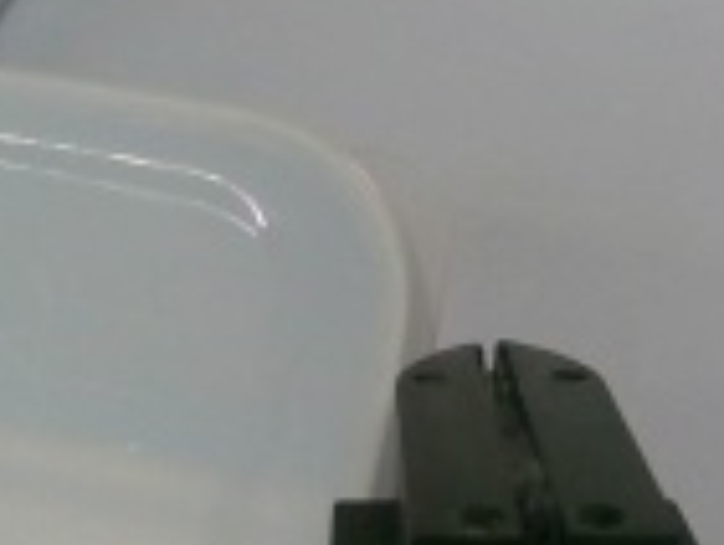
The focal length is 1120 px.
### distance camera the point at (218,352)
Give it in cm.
18.3 centimetres

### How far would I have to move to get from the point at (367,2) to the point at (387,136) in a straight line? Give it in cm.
3.8 centimetres

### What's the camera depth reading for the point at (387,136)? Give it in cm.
21.3 centimetres

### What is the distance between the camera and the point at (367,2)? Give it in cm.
23.6 centimetres

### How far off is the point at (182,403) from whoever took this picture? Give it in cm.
18.0 centimetres

